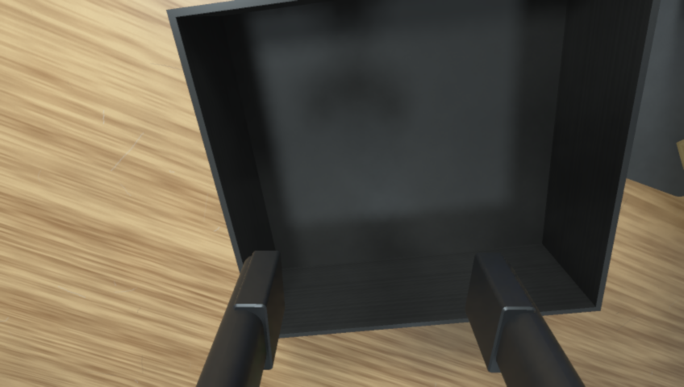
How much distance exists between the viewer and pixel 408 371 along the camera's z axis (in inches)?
12.51

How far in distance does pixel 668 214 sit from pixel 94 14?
1.196 feet

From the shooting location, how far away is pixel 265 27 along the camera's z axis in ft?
0.683

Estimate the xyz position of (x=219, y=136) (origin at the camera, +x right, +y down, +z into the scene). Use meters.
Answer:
(-0.057, -0.026, 0.183)

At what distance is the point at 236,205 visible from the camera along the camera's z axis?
197 mm

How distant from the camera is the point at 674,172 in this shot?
0.798ft

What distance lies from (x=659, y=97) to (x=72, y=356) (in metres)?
0.448

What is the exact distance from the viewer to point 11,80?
0.225 meters

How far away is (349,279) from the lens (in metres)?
0.252

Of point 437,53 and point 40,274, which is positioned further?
point 40,274

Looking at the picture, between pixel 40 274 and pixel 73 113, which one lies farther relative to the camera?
pixel 40 274

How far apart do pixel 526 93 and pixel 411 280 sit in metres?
0.127

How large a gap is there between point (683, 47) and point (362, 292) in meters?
0.223

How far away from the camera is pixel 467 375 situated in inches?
12.55

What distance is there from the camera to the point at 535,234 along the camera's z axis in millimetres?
259

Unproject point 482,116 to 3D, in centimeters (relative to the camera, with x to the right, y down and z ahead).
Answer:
(8.1, -4.4, 22.7)

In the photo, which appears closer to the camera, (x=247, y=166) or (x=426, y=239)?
(x=247, y=166)

